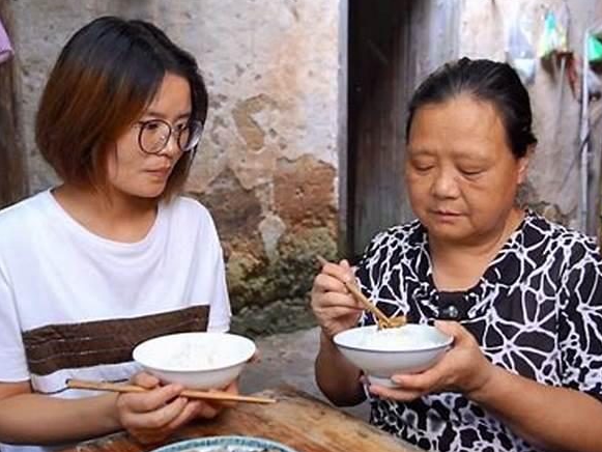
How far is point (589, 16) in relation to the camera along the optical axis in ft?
22.5

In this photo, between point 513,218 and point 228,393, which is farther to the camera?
point 513,218

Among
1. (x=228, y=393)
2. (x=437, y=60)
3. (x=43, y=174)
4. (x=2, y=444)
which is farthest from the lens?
(x=437, y=60)

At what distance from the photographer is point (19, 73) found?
3.65 metres

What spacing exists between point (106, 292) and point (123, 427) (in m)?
0.36

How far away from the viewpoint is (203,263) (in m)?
1.89

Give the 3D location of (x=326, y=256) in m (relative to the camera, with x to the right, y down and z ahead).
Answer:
(0.17, 0.20, 5.05)

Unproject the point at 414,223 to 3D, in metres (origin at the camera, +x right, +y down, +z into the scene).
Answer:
(0.28, -0.01, 1.89)

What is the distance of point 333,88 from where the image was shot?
4.90 m

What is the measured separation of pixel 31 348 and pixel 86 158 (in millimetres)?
415

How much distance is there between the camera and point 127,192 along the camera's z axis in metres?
1.67

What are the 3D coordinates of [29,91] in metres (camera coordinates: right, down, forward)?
(-1.30, -0.64, 3.73)

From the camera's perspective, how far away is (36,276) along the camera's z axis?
163 cm

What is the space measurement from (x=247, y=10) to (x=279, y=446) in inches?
140

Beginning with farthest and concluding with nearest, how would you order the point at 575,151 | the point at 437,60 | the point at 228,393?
the point at 575,151 → the point at 437,60 → the point at 228,393

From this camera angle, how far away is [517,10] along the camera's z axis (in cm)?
611

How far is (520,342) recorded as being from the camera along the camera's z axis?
1.58 meters

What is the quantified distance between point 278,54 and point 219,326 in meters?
3.00

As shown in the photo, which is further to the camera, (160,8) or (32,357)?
(160,8)

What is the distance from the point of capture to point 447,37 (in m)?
5.70

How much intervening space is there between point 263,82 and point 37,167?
144 cm

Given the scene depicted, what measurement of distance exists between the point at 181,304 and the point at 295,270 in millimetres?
3127

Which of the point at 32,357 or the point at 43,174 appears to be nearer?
the point at 32,357
